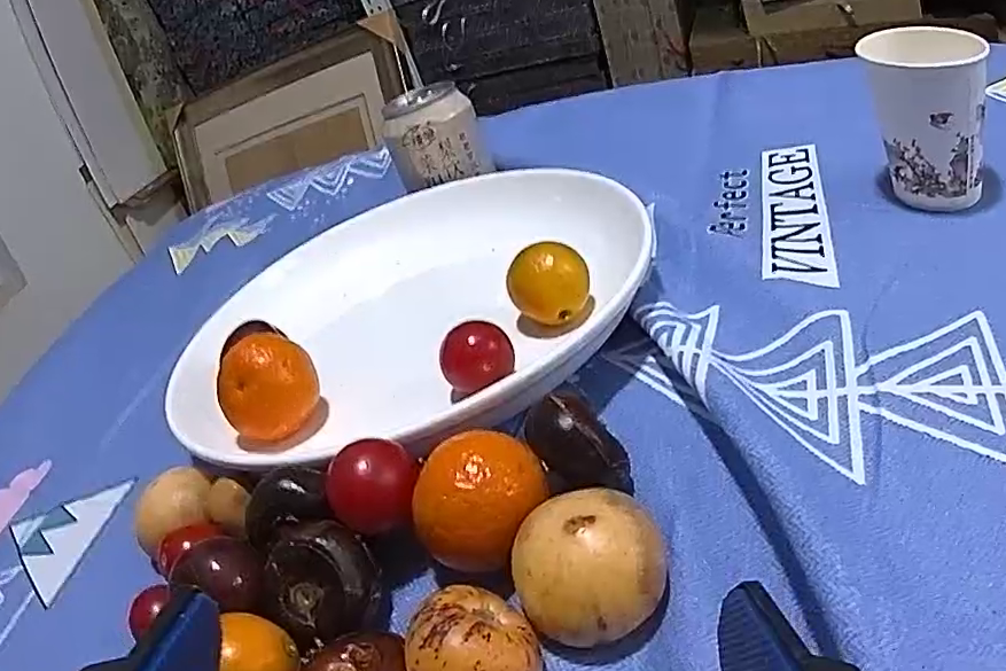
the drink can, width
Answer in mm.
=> 62
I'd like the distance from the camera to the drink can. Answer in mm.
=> 437
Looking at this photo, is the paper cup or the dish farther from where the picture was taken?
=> dish
